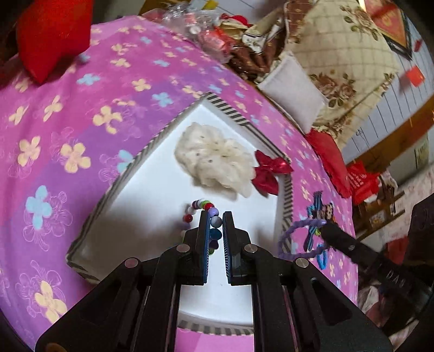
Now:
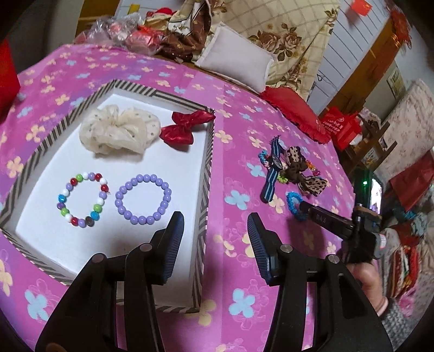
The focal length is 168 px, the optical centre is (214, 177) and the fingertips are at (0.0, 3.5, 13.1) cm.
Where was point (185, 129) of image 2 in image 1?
[269, 175]
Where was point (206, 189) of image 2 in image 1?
[286, 241]
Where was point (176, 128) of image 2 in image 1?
[263, 172]
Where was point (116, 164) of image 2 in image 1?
[215, 198]
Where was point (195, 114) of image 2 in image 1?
[277, 161]
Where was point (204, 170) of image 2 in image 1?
[282, 222]
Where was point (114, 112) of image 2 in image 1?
[219, 140]
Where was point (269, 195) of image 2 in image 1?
[309, 247]
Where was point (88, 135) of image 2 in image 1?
[193, 158]
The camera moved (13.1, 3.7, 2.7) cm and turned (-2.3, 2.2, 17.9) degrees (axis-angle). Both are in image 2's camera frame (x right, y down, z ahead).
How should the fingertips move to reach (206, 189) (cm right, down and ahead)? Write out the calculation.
In image 1: (286, 241)
Lens distortion: too large to triangulate
Depth by eye ≈ 19.7 cm
Right of the camera = (x − centre x) × depth / focal length = (206 − 214) × 19.7 / 168 = -0.9 cm
Down from the camera = (y − centre y) × depth / focal length = (189 − 177) × 19.7 / 168 = 1.4 cm
From the fingertips = (right, down, depth) − fingertips = (-0.9, 1.4, 19.7) − (0.0, 3.5, 13.1) = (-0.9, -2.1, 6.6) cm
Would closing now pinch that exact spot? no
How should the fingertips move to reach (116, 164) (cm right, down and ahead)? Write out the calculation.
In image 1: (215, 198)
Lens distortion: too large to triangulate
Depth by eye ≈ 19.4 cm
Right of the camera ≈ -13.0 cm
Down from the camera ≈ -1.6 cm
From the fingertips = (right, down, depth) − fingertips = (-13.0, -1.6, 19.4) − (0.0, 3.5, 13.1) = (-13.0, -5.1, 6.3) cm
Would closing now pinch that exact spot? no
